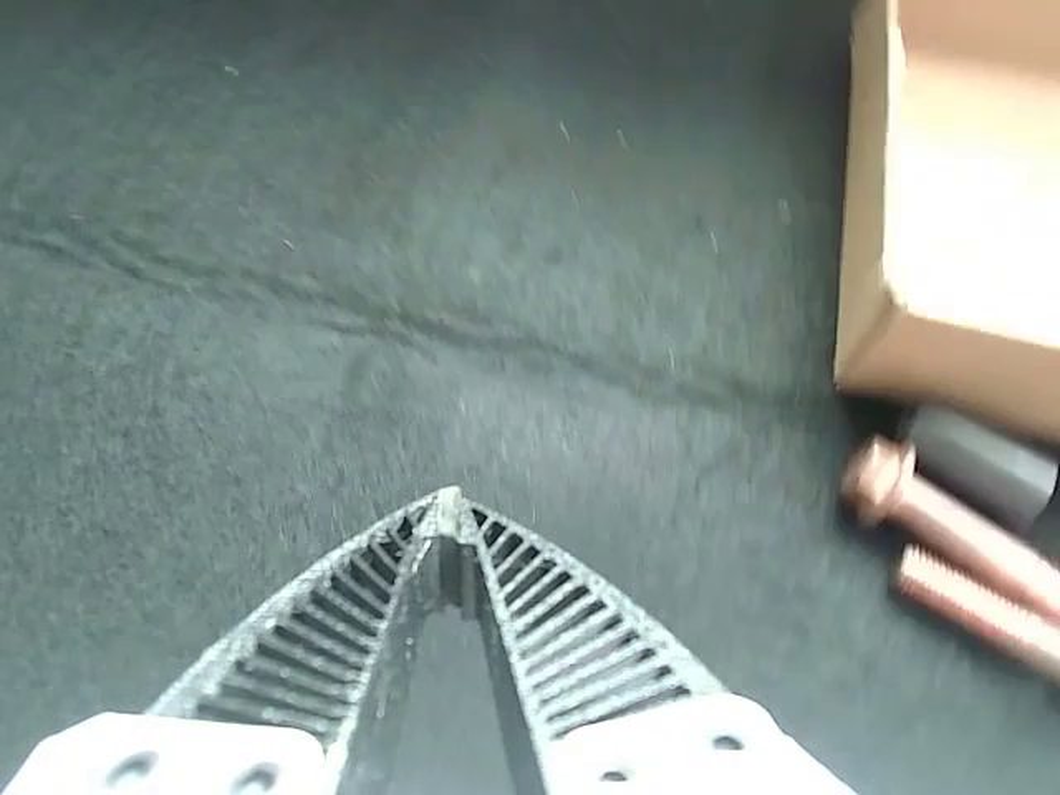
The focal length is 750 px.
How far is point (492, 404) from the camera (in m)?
0.188
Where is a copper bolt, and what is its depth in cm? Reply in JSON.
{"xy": [1006, 625], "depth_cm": 16.9}
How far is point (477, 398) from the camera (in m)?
0.188
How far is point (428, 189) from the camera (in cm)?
21.2
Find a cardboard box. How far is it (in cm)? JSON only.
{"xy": [951, 219], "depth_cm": 22.1}
